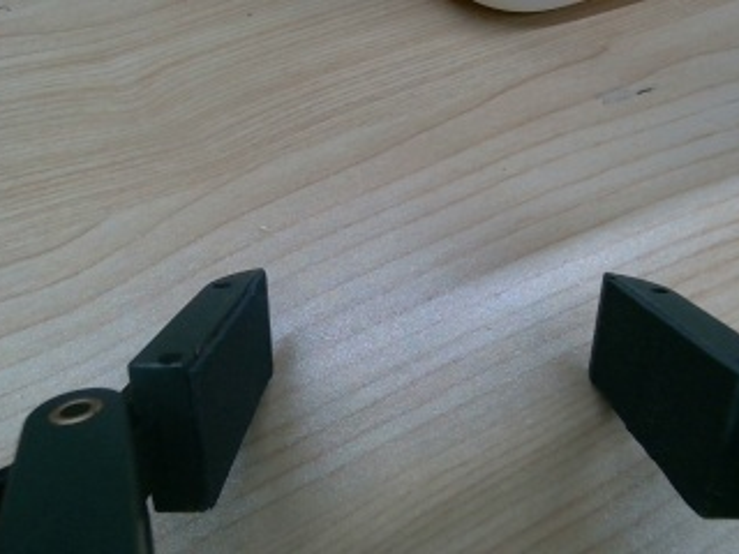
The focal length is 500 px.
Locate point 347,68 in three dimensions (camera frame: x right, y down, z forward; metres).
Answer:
(-0.007, -0.064, 0.153)

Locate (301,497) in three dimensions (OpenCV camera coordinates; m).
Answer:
(-0.013, 0.042, 0.097)

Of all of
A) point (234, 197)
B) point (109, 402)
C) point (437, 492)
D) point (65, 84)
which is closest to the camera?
point (109, 402)

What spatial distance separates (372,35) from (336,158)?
5.2 centimetres

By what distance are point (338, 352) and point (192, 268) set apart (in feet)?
0.14

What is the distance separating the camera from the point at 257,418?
104mm

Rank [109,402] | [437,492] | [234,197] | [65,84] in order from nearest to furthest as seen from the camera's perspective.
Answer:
[109,402], [437,492], [234,197], [65,84]

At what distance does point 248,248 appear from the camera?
4.86 inches

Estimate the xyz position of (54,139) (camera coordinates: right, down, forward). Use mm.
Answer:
(-88, -38, 141)

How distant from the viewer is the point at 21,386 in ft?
0.35

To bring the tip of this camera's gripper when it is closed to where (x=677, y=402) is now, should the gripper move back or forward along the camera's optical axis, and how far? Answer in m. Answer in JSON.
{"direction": "back", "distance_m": 0.048}

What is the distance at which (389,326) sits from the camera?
0.371 ft

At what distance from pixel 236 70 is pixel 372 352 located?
100 millimetres

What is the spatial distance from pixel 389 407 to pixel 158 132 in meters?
0.10

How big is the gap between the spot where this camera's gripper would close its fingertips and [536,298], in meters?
0.03

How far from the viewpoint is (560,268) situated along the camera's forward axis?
119mm

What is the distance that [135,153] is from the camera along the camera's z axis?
5.46 inches

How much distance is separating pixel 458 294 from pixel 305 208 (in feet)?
0.15

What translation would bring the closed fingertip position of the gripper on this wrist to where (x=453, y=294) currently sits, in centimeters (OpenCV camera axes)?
(0.7, -0.4, 0.3)

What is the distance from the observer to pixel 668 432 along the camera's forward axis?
0.222ft

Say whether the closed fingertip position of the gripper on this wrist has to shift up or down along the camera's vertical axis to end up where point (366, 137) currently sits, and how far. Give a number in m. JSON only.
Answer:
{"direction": "up", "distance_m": 0.047}

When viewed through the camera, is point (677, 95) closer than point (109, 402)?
No

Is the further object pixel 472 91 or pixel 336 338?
pixel 472 91

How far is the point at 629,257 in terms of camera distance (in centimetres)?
12.0

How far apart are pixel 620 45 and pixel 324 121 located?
99mm

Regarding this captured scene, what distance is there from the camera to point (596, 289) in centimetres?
11.6
